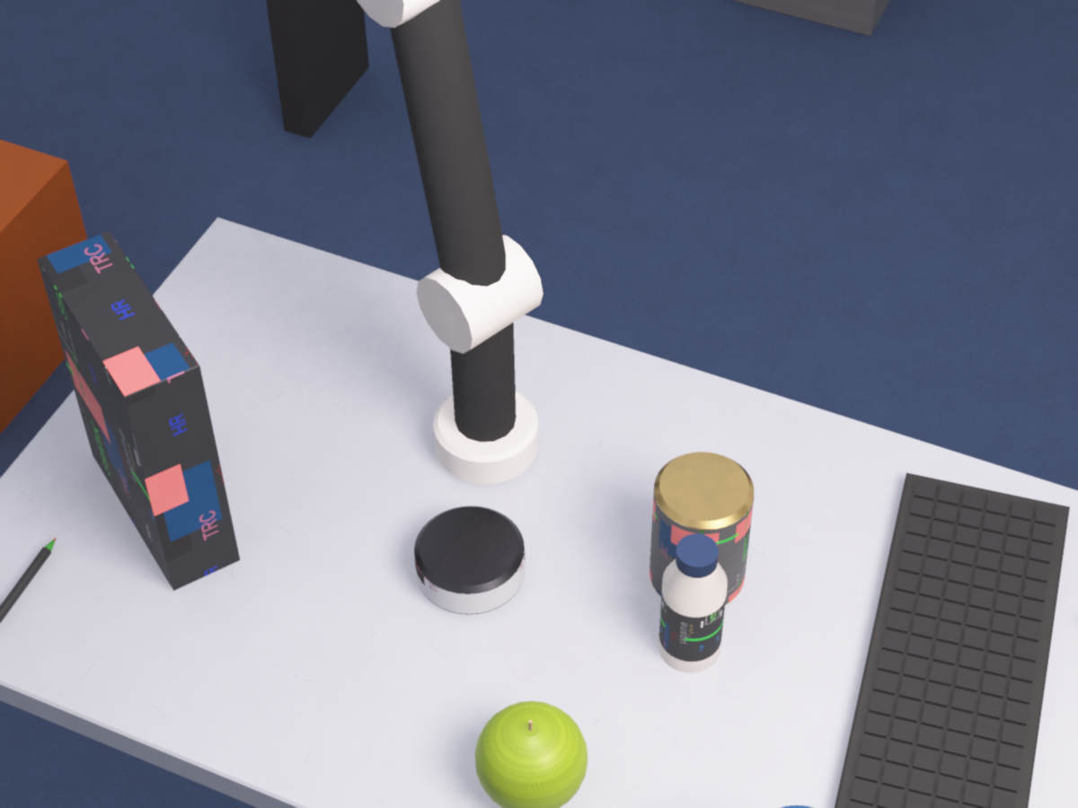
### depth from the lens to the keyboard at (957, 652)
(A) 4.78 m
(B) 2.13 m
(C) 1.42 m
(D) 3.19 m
(C) 1.42 m

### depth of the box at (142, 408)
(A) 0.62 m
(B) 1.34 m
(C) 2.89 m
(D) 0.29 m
(B) 1.34 m

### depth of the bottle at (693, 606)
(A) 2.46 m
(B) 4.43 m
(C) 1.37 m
(C) 1.37 m

